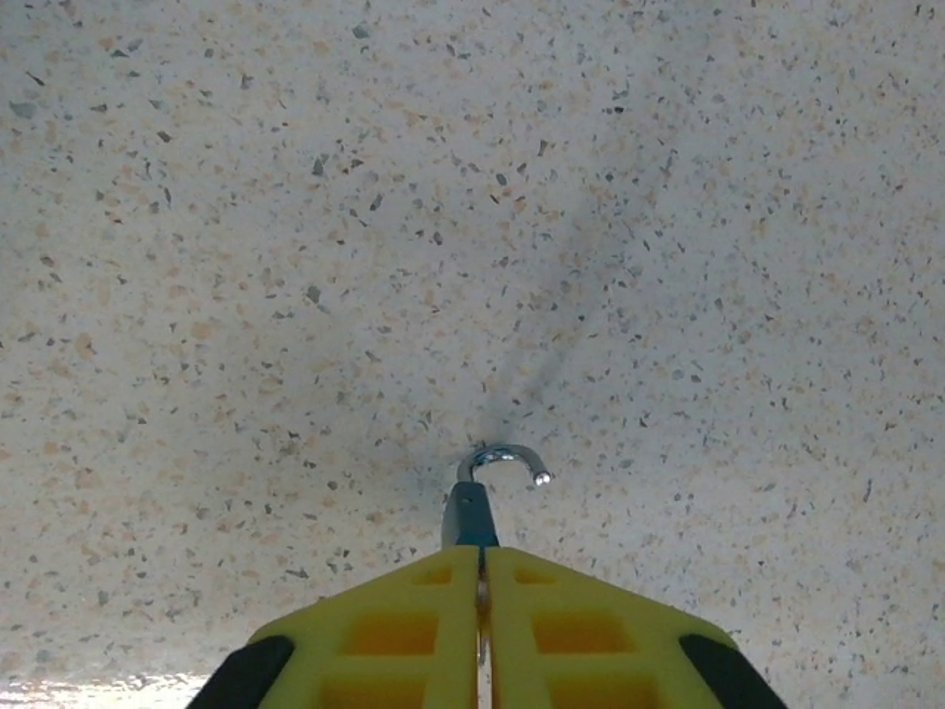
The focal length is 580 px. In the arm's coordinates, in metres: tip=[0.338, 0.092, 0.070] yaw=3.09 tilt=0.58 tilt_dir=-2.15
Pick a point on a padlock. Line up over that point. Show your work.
Padlock: at (468, 517)
Where the gripper would land: (411, 503)
Error right in the picture: about 0.007 m
Error up in the picture: about 0.001 m
Picture right, in the arm's axes = (cos(yaw), sin(yaw)) = (cos(3.09), sin(3.09)) = (-0.999, 0.052)
Picture up, in the arm's axes = (-sin(yaw), cos(yaw)) = (-0.052, -0.999)
Move = error right * picture right + error up * picture up = 0.007 * (-0.999, 0.052) + 0.001 * (-0.052, -0.999) = (-0.007, -0.001) m
New position = tip + move = (0.338, 0.092) + (-0.007, -0.001) = (0.331, 0.091) m
Length of the move = sqrt((-0.007)^2 + (-0.001)^2) = 0.007 m
Lined up before the move (within 0.02 m)? 0.007 < 0.02, so yes
